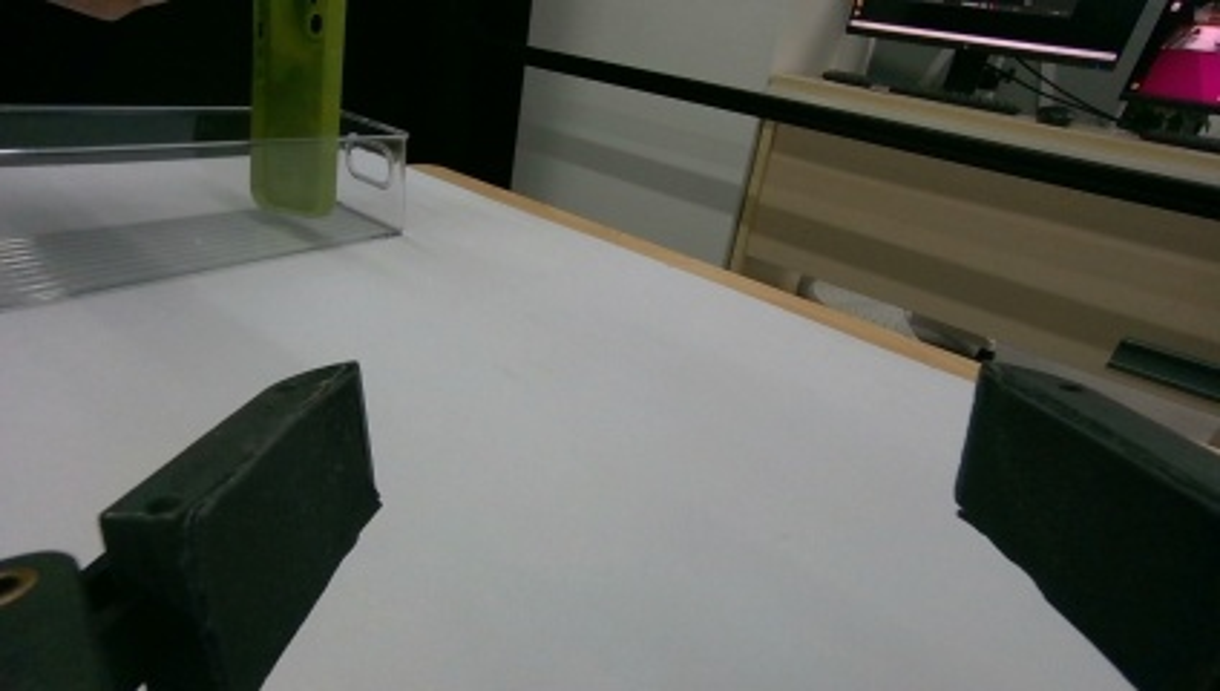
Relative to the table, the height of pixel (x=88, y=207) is 4.2 centimetres.
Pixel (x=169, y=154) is 6.8 centimetres above the table.
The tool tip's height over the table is 10.7 centimetres.
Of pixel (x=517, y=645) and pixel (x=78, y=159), pixel (x=78, y=159) is higher.
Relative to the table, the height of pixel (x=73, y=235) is 2.7 centimetres.
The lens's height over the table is 16.1 centimetres.
